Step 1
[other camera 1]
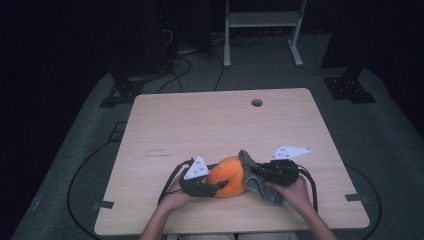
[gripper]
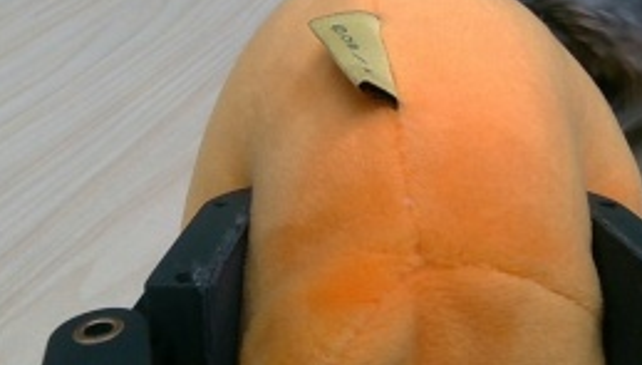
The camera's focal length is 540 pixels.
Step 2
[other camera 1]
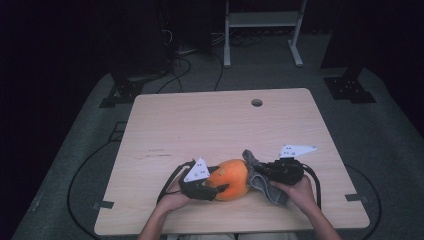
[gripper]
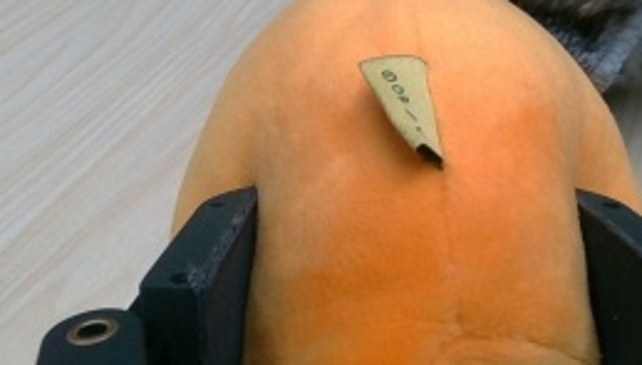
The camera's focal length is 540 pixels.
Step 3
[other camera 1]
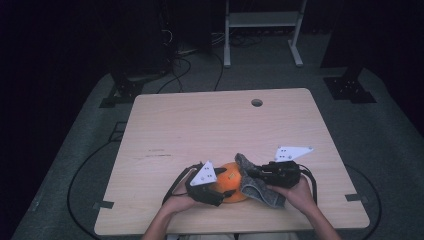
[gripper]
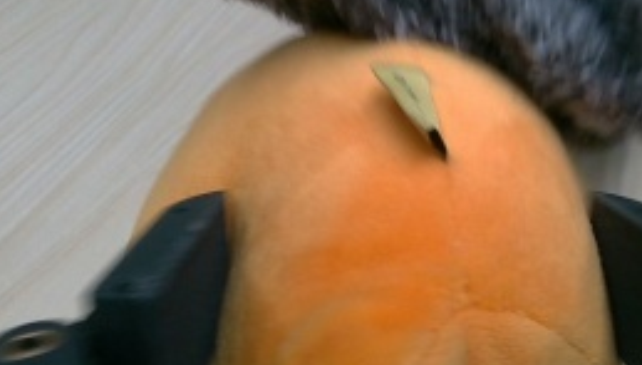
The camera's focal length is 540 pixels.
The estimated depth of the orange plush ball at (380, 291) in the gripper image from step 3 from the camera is 7.5 centimetres.
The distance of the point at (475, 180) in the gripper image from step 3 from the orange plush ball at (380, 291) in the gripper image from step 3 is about 2.1 centimetres.
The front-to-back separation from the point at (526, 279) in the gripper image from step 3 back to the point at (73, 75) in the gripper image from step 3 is 23.0 centimetres.
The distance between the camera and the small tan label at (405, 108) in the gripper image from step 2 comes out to 7.6 centimetres.
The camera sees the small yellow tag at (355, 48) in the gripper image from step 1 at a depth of 8.2 centimetres.
